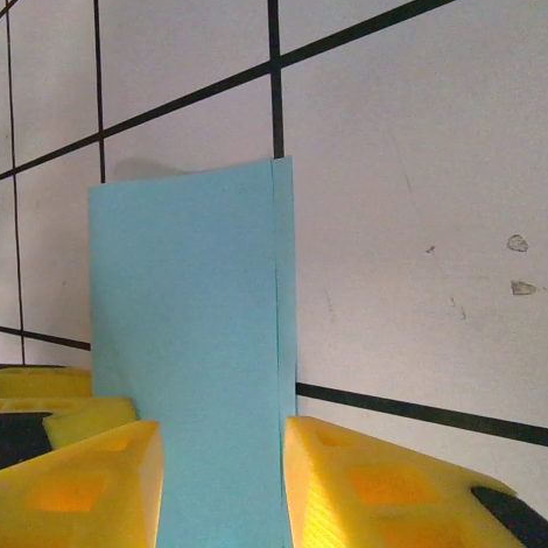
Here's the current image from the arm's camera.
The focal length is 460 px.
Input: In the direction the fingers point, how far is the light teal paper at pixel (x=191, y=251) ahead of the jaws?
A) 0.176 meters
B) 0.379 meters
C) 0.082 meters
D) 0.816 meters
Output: C)
